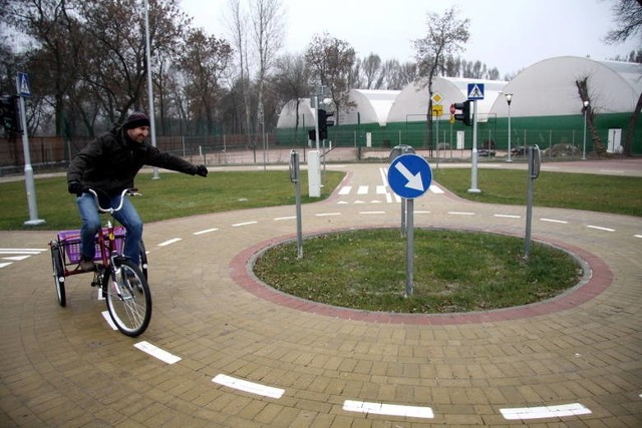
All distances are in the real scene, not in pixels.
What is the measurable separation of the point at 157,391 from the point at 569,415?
2927mm

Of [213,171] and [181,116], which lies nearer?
[213,171]

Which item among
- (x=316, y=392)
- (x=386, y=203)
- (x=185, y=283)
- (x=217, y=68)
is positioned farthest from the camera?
(x=217, y=68)

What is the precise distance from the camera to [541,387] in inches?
141

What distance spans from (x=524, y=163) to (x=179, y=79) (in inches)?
1843

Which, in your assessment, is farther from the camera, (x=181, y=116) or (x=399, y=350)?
(x=181, y=116)

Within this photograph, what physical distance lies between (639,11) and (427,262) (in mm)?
32408

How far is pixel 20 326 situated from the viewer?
16.5 feet

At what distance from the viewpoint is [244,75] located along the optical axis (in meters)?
53.0

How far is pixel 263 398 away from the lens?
3508 millimetres

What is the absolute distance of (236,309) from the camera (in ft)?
17.7

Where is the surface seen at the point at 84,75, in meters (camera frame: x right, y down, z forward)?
(-18.38, -10.77, 37.41)

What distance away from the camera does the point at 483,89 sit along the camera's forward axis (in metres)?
13.9

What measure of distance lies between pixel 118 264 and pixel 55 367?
110 centimetres

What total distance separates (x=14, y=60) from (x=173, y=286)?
4036cm

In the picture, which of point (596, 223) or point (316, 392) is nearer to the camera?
point (316, 392)

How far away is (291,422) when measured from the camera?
3207 millimetres

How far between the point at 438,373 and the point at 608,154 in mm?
34987

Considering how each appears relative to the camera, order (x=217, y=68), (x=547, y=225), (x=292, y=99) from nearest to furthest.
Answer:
(x=547, y=225) → (x=217, y=68) → (x=292, y=99)

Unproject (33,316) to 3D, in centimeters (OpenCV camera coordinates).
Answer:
(-318, 113, 532)

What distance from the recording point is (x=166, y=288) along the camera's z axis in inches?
245

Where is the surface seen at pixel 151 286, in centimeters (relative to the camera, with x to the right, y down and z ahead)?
(-221, 95, 630)

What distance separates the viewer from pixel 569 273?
649 centimetres
